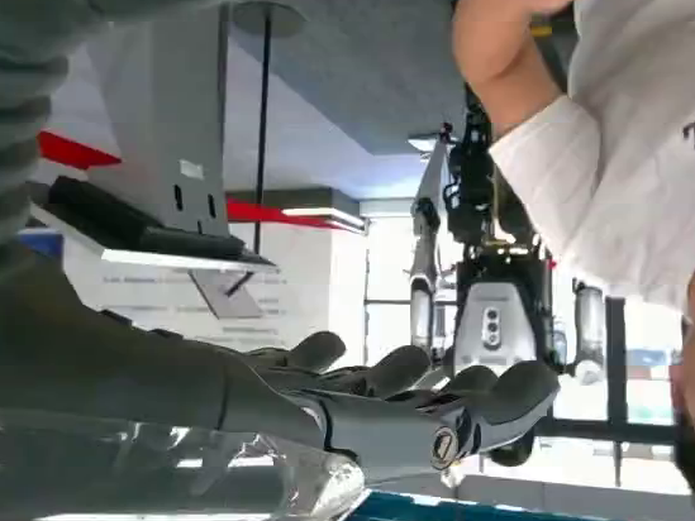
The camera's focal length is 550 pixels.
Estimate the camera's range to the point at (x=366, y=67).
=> 2528 millimetres.
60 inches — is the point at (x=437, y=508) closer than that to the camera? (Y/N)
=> N.
